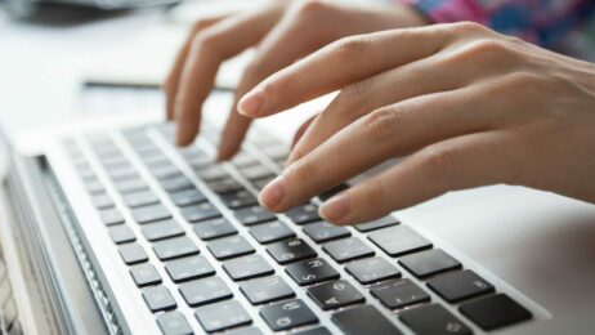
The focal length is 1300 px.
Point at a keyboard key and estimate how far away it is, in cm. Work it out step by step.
Pixel: (495, 312)
Edge pixels: (459, 309), (529, 312)
Apparent size = √((529 − 459)² + (312 − 309)²) = 70 px
Real size ≈ 1.9 cm
Distance from the camera = focal length × real size / apparent size = 1300 × 1.9 / 70 = 35.3 cm
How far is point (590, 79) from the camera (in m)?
0.403
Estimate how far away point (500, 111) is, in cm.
38.4
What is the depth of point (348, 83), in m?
0.420
